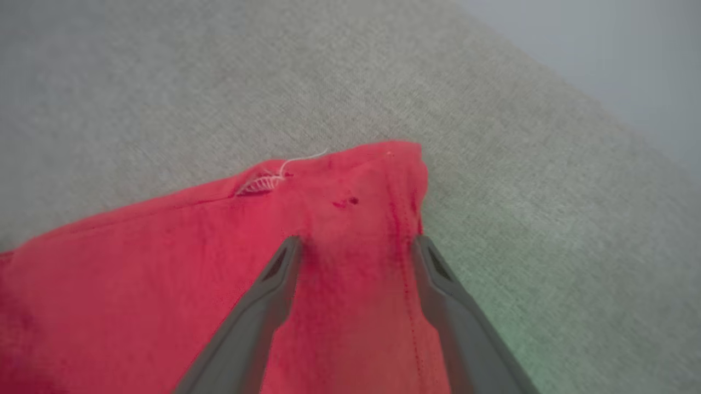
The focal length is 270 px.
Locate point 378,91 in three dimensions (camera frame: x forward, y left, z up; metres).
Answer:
(0.158, -0.017, 0.061)

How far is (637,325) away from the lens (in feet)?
0.41

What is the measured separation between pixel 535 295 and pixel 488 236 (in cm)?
3.6

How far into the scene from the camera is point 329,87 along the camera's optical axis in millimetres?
161

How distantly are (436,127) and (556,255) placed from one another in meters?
0.09

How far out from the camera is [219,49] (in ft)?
0.58

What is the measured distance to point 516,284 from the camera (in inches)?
5.24

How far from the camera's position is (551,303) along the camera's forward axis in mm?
130

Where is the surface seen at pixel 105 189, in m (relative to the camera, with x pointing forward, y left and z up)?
(0.158, 0.147, 0.004)

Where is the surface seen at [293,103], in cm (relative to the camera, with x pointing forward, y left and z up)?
(16.1, 3.3, 5.5)

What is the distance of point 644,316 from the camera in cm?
12.6

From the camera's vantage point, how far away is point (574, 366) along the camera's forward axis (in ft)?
0.40

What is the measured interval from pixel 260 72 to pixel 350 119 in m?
0.07

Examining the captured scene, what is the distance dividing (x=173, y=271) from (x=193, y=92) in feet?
0.36

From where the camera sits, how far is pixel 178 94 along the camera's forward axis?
168 millimetres

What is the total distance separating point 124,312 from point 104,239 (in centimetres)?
4.1

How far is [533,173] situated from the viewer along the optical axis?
145 millimetres

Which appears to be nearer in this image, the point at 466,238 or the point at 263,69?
the point at 466,238

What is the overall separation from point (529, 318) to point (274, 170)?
0.487 feet
